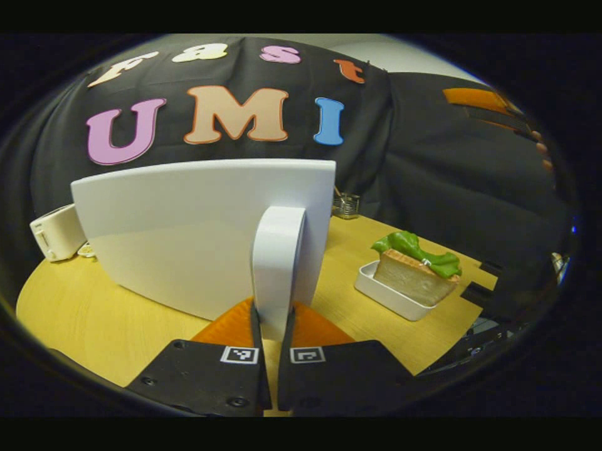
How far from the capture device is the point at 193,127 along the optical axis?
1.648 feet

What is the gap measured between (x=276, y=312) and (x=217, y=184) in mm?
91

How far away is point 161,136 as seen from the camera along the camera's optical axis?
46.3 cm

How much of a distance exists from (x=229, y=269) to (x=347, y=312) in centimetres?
23.4

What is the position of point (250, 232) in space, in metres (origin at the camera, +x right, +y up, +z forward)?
(-0.029, -0.004, 0.112)

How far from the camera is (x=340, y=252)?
476 millimetres

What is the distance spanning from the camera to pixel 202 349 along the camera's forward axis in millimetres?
58

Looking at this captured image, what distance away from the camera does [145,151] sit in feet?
1.475

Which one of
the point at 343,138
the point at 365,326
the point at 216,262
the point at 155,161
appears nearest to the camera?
the point at 216,262

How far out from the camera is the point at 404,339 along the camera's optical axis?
223 millimetres

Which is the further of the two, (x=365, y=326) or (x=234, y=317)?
(x=365, y=326)

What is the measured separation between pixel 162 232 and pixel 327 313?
0.261 metres

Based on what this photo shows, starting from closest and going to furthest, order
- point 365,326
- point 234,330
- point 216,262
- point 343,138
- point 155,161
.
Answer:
point 234,330 < point 216,262 < point 365,326 < point 155,161 < point 343,138

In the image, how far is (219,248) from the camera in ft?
0.397

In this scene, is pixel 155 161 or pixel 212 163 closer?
pixel 212 163

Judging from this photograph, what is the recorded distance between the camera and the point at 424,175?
787 millimetres

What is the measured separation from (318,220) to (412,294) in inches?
9.57

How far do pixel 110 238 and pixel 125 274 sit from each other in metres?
0.076

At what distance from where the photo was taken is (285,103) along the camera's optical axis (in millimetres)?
590

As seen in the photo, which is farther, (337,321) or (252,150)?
(252,150)

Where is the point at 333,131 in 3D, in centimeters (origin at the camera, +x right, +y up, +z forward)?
(14.5, 43.5, 72.9)

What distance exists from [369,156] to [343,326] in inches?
33.78

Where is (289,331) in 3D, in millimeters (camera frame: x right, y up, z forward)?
(-5, -63, 92)
